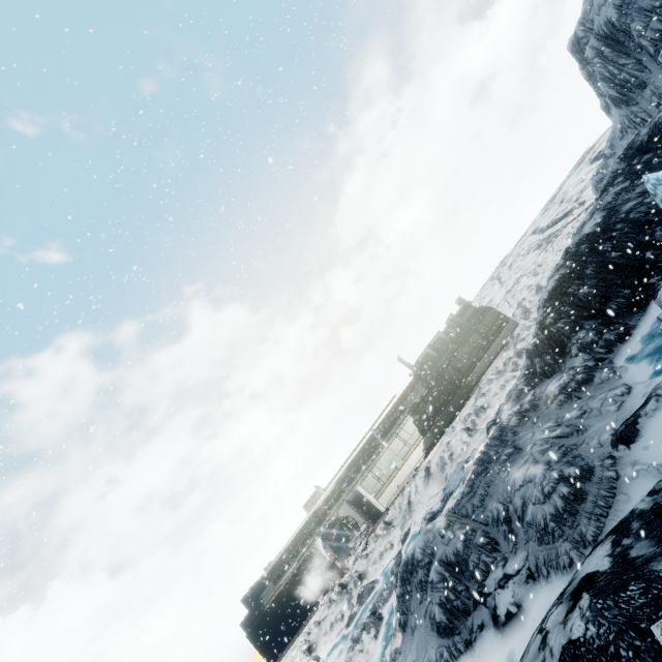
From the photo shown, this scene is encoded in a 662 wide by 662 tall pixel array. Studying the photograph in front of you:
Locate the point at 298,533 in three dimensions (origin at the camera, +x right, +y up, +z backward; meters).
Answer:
(-2.86, -17.74, -29.03)

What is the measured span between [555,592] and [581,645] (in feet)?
12.0

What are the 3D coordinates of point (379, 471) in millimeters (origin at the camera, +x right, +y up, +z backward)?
(3817, -11122, -26266)

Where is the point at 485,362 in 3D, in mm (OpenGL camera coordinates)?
(12388, -2527, -26516)

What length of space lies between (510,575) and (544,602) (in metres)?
0.93

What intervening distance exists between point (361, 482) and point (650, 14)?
3628cm

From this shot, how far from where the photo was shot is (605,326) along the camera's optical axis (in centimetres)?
1243

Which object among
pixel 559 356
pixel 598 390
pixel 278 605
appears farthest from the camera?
pixel 278 605

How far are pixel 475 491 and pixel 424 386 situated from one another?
55.2ft

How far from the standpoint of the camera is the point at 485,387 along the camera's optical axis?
75.5ft

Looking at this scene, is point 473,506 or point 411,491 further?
point 411,491

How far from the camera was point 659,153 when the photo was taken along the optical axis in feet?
52.9

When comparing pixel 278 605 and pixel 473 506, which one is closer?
pixel 473 506

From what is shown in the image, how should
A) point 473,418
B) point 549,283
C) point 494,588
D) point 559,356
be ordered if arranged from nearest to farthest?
point 494,588
point 559,356
point 549,283
point 473,418

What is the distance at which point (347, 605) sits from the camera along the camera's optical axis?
66.7 ft

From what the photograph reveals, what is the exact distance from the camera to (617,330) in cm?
1192

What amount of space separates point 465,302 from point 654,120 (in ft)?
80.5

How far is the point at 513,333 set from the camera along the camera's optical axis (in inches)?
1040

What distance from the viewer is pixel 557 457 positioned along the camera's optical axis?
909 centimetres

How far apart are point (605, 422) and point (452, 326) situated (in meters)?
22.2

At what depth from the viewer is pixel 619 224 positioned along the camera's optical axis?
597 inches

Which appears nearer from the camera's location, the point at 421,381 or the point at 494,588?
the point at 494,588

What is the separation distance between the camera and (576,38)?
26.7 m
